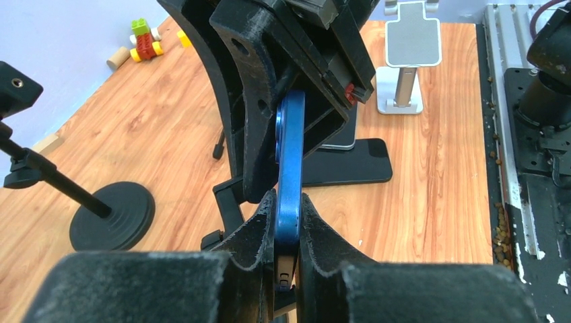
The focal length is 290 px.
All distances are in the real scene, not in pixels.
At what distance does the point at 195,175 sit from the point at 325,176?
0.624 feet

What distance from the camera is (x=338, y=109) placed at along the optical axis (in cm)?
15.6

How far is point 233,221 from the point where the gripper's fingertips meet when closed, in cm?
3.7

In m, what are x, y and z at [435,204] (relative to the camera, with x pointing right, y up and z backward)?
(0.175, -0.049, -0.352)

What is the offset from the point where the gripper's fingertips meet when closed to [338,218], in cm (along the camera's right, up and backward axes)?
(6.0, -4.9, -20.9)

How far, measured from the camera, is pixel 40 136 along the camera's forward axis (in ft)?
1.704

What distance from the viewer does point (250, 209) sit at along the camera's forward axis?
0.384 metres

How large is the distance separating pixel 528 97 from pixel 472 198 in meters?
0.165

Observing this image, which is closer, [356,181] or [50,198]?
[356,181]

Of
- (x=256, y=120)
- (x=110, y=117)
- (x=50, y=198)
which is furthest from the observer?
(x=110, y=117)

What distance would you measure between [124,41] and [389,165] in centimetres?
63.5

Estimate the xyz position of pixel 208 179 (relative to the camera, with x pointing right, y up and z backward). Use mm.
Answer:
(-119, -22, -421)

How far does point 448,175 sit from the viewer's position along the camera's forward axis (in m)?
0.371

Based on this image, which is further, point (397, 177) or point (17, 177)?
point (397, 177)

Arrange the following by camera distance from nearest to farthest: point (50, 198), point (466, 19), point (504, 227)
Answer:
point (504, 227) → point (50, 198) → point (466, 19)

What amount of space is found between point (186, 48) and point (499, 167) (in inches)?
24.68

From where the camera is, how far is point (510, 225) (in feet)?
1.081

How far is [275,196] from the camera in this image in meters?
0.134

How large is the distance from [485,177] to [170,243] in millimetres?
408

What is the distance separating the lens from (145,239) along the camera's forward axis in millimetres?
378

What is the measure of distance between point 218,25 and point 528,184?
16.13 inches

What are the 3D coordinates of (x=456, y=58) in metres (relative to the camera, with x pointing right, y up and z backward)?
(0.287, 0.183, -0.500)

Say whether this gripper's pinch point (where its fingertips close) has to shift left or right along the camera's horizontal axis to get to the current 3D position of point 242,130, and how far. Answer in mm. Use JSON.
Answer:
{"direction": "left", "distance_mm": 27}

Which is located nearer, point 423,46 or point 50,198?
point 423,46

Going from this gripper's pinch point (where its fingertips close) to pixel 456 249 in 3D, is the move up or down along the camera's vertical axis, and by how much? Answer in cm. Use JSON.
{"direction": "down", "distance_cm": 7.6}

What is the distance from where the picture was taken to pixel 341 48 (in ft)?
0.400

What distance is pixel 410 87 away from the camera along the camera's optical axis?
15.76 inches
